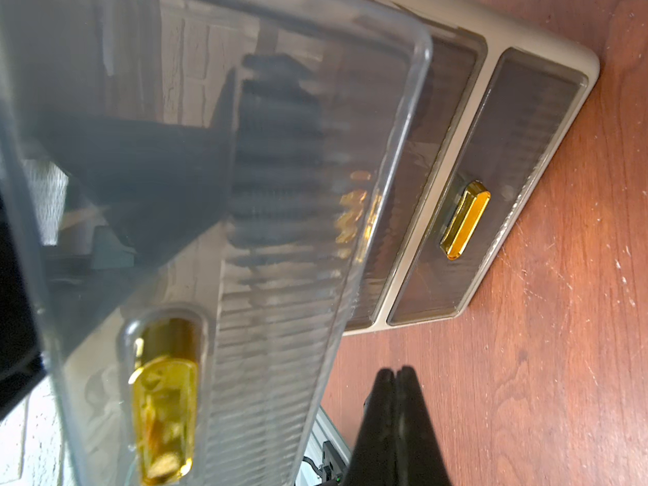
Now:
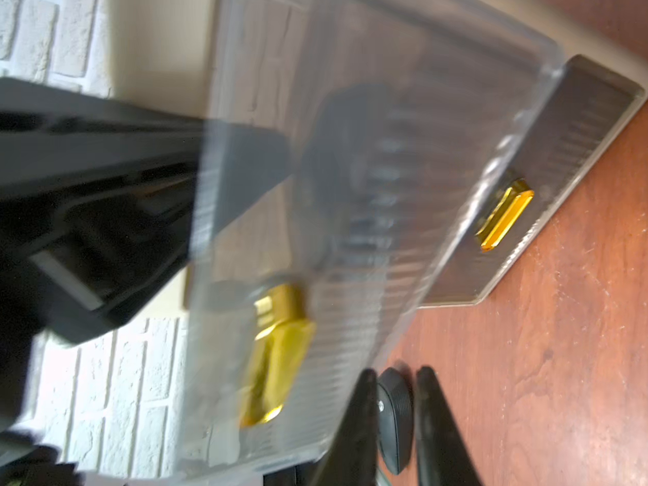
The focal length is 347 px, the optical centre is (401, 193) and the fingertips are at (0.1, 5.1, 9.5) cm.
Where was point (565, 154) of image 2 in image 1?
[523, 151]
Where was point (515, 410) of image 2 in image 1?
[498, 417]
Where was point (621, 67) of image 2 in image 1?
[560, 57]
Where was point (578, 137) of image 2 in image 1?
[533, 133]
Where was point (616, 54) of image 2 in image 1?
[554, 45]
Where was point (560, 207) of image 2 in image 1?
[524, 205]
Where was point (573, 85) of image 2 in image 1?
[513, 79]
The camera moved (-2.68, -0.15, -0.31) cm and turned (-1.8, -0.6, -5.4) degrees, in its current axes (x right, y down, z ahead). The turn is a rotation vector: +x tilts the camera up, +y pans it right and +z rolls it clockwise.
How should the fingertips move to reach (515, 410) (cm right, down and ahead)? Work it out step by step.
Match in image 1: (498, 417)
Lens distortion: small
Without the rotation = (498, 417) rotated by (1.8, 0.6, 5.4) degrees = (479, 411)
Disparity in x = 479 - 515 = -36 px
Pixels from centre = 479 - 401 = 78 px
Depth = (focal length · move right - pixels from centre · move ahead) / disparity = (347 · (-2.68) - 78 · (-0.31)) / (-36) = (-929.96 - (-24.18)) / (-36) = -905.78 / (-36) = 25.2 cm
Right of the camera ≈ 8.3 cm
Down from the camera ≈ 14.7 cm
Offset = (right, down, depth) - fingertips = (8.3, 14.7, 25.2) - (0.1, 5.1, 9.5) = (8.2, 9.6, 15.7) cm
Would the fingertips close on that exact spot? no
